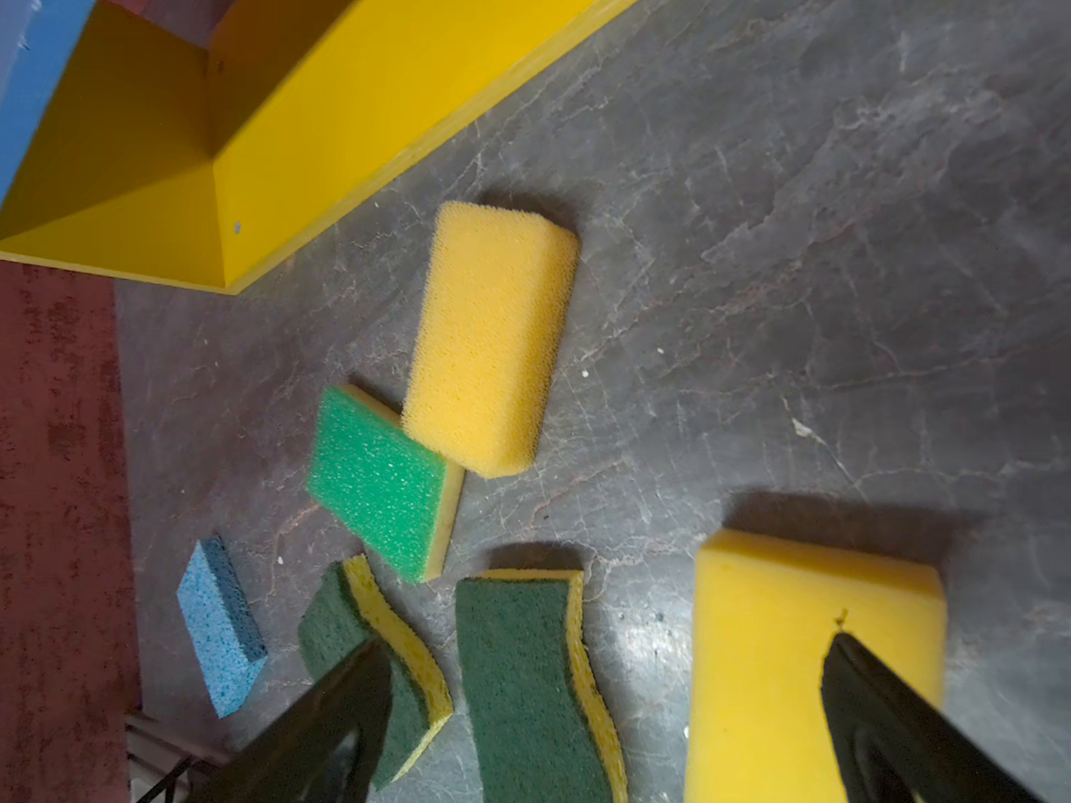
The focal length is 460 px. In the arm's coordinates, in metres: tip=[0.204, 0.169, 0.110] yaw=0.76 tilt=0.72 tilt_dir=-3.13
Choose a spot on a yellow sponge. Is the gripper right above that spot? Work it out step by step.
Yellow sponge: pixel (771, 643)
Going straight down, the gripper lands at: (717, 570)
Offset right in the image ≈ 0.017 m
Offset up in the image ≈ -0.018 m
Image right, in the arm's axes = (cos(yaw), sin(yaw)) = (cos(0.76), sin(0.76)) = (0.725, 0.689)
Image up, in the arm's axes = (-sin(yaw), cos(yaw)) = (-0.689, 0.725)
Move = offset right × image right + offset up × image up = 0.017 × (0.725, 0.689) + (-0.018) × (-0.689, 0.725) = (0.025, -0.001) m
Goal = tip + move = (0.204, 0.169) + (0.025, -0.001) = (0.229, 0.168) m
Distance to move = √(0.025² + (-0.001)²) = 0.025 m
Lined up (within 0.02 m)? 0.025 ≥ 0.02, so no
